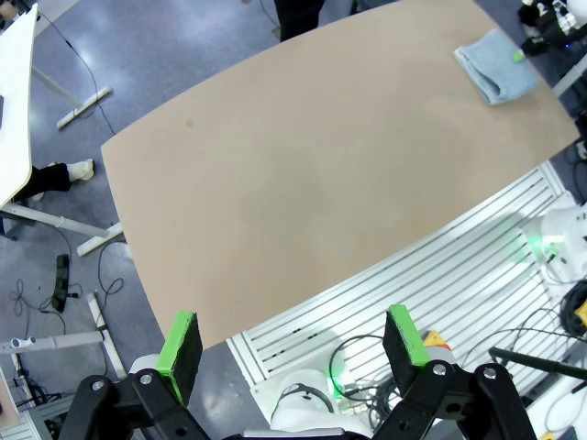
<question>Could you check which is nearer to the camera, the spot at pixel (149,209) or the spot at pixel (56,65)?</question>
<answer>the spot at pixel (149,209)</answer>
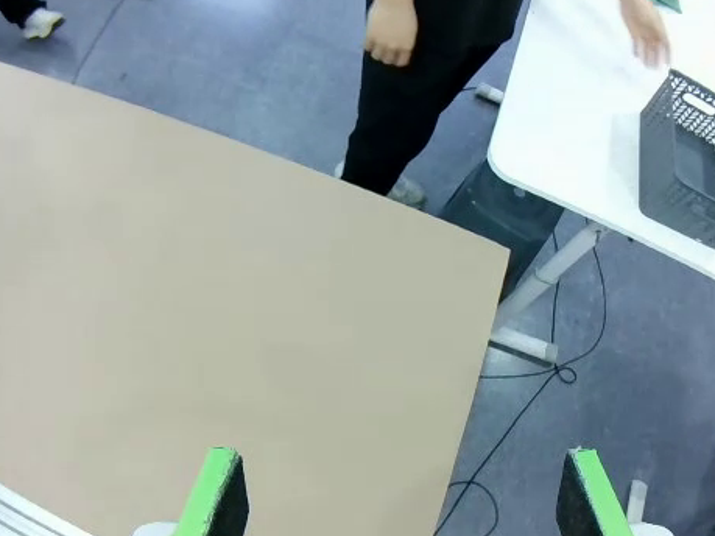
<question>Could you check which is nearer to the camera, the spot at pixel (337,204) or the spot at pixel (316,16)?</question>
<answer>the spot at pixel (337,204)</answer>
